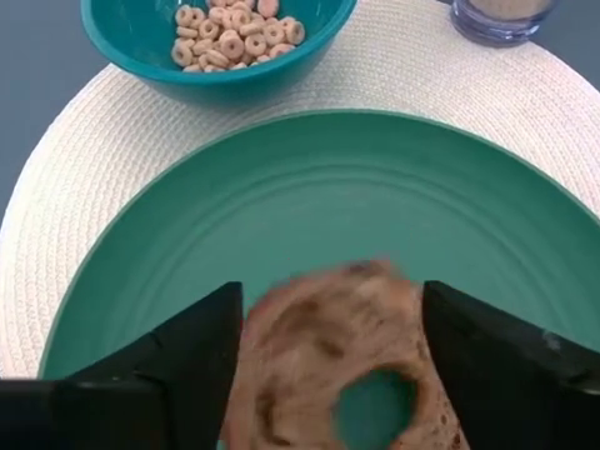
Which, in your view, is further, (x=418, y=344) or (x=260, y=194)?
(x=260, y=194)

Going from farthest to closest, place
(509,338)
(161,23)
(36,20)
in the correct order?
(36,20)
(161,23)
(509,338)

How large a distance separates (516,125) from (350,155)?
0.108 meters

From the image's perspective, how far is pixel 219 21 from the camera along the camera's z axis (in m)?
0.265

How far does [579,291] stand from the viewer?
179 millimetres

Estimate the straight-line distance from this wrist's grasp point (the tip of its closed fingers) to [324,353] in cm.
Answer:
5.9

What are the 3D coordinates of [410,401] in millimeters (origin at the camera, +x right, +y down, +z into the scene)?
(47, 75, 170)

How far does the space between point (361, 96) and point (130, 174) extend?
153 mm

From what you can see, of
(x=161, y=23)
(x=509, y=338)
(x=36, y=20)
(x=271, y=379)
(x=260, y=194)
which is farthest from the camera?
(x=36, y=20)

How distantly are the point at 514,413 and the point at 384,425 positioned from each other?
4.44 inches

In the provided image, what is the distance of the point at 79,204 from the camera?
23.6cm

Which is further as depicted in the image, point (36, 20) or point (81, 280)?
point (36, 20)

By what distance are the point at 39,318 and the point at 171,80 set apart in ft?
0.461

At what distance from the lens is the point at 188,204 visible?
20.9cm

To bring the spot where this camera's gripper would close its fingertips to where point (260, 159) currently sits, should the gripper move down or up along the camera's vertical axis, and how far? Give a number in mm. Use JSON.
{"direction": "up", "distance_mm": 54}

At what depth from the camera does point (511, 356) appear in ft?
0.226

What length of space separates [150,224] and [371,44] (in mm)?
194

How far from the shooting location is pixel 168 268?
200 mm

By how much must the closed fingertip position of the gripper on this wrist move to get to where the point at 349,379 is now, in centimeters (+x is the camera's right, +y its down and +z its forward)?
(1.1, 4.1, 4.7)

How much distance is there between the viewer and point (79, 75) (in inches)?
11.30

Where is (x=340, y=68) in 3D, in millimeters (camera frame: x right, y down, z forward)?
(27, -105, 272)

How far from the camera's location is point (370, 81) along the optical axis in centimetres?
26.5

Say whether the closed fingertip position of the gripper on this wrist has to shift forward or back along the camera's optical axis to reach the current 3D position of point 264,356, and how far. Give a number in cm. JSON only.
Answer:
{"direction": "forward", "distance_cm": 5.1}

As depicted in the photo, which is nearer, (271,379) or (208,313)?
(208,313)

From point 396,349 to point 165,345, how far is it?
0.371ft

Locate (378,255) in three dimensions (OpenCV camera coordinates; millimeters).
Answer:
(39, 15, 202)

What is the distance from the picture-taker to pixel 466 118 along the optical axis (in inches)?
9.75
